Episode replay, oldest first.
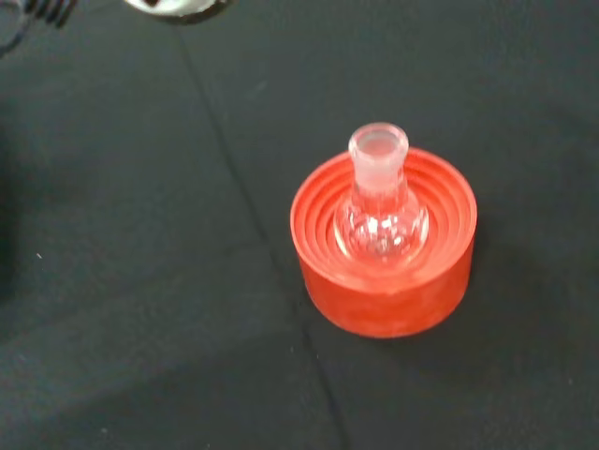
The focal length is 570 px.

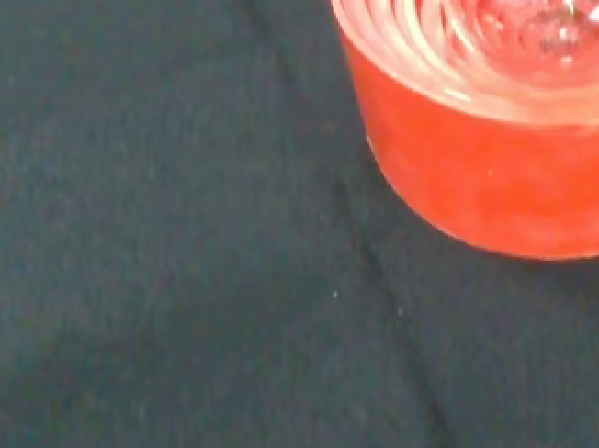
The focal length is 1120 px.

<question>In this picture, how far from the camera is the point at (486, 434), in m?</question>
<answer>0.217 metres</answer>
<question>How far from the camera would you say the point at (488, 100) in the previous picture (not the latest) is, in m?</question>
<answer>0.401 metres</answer>
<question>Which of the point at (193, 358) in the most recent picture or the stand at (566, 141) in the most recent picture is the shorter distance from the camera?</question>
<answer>the stand at (566, 141) in the most recent picture</answer>
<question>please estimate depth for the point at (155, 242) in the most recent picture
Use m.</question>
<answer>0.257 metres</answer>
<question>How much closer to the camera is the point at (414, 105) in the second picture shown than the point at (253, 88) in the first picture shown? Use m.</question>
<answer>0.242 metres</answer>
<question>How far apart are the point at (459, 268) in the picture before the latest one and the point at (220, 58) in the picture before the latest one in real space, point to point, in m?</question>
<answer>0.298 metres</answer>
